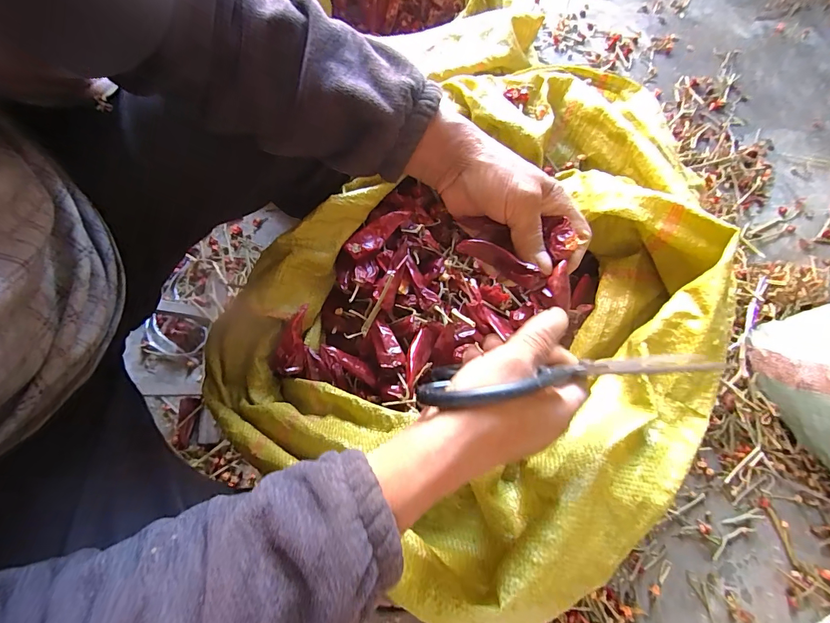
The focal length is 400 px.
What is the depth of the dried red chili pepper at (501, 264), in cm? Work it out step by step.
Opposite edges: (463, 240), (543, 285)
Actual size ≈ 7.2 cm
Apparent size = √((543 - 463)² + (285 - 240)²) = 92 px
Distance = focal length × actual size / apparent size = 400 × 7.2 / 92 = 31.3 cm
